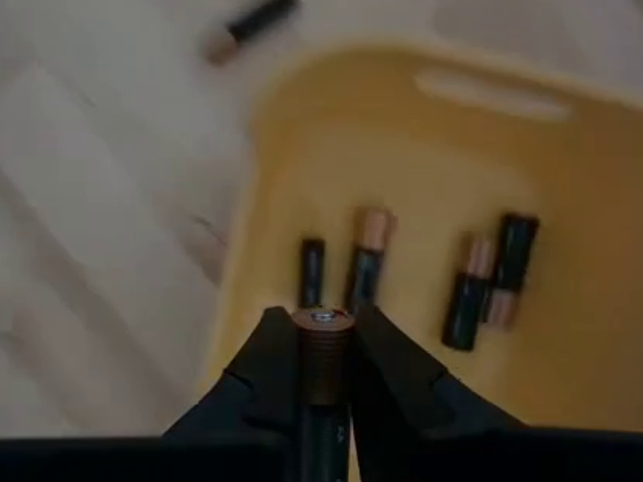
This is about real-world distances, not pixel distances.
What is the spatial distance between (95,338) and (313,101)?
14.0 centimetres

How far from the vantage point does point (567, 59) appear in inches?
8.71

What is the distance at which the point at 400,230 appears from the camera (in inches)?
8.75

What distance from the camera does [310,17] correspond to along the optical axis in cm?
20.6

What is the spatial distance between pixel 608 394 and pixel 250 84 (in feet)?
0.617

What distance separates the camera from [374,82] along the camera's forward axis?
0.699 feet

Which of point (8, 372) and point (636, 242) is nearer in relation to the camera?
point (8, 372)

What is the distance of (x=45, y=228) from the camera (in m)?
0.205

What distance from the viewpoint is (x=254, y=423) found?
0.197 ft

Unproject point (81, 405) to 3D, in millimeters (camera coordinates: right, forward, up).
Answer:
(-108, 216, -74)

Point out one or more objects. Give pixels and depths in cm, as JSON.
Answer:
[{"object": "copper-topped battery", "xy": [324, 364], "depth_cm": 9.2}, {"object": "yellow tray", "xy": [609, 191], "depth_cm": 23.0}]

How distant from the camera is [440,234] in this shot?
0.735 ft

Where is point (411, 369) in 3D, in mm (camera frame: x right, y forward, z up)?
(13, 76, -19)

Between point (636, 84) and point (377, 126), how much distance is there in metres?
0.110

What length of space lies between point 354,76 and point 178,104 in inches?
2.89

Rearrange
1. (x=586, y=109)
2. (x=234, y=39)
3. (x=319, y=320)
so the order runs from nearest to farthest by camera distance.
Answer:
(x=319, y=320)
(x=234, y=39)
(x=586, y=109)

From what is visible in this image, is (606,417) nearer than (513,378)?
Yes

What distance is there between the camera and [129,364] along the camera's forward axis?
217 millimetres
